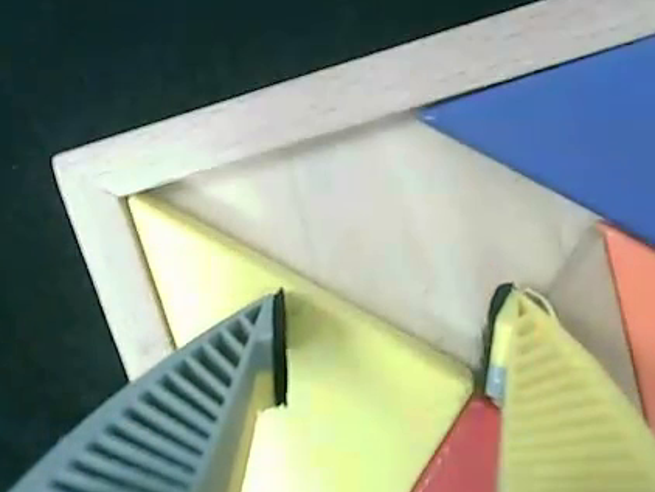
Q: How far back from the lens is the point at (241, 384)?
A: ~10.6 centimetres
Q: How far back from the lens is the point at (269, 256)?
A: ~13.6 centimetres
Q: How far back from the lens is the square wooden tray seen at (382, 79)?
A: ~12.5 centimetres
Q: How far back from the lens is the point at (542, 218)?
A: ~13.3 centimetres
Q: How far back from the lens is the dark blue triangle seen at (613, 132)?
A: ~12.6 centimetres
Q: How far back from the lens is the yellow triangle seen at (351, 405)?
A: ~14.0 centimetres
